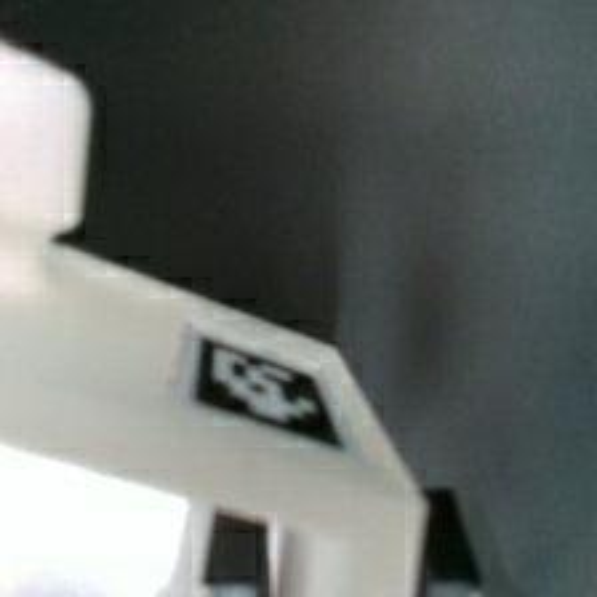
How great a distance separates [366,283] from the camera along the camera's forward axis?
0.301ft

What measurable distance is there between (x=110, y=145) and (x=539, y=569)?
11.4 cm

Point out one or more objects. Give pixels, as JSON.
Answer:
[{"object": "black-and-white marker tag", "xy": [267, 382]}]

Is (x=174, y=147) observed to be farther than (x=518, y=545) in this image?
No

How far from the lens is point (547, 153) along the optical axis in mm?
96

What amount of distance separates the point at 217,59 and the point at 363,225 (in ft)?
0.116

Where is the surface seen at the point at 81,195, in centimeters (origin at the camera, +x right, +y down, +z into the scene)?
(-4.3, -1.1, 8.1)

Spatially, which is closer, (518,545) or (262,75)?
(262,75)

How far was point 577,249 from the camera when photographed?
0.099 metres

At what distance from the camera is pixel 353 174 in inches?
3.50

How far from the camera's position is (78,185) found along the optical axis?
0.081 metres

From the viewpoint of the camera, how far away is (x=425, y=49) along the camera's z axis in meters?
0.089

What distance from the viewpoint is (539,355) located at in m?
0.100

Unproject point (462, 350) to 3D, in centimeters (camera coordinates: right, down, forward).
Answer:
(3.7, 0.7, 9.7)

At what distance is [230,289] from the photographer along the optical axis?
3.42 inches

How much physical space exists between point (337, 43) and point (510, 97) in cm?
4.0
